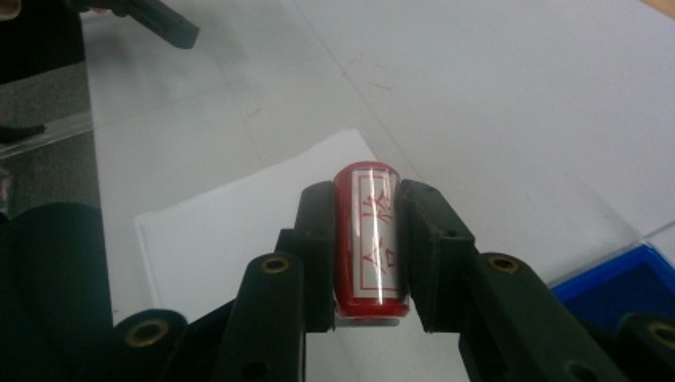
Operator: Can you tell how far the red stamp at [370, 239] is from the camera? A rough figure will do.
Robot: 88 mm
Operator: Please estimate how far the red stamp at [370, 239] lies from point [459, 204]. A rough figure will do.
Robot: 148 mm
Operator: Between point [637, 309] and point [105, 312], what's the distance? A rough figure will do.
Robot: 335 mm
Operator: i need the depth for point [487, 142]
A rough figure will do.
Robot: 244 mm
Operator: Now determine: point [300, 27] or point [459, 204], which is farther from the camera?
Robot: point [300, 27]
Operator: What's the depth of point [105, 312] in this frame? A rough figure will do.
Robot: 259 mm
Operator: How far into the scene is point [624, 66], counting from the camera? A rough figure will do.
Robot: 284 mm
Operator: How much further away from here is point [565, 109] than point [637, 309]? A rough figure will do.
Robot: 91 mm
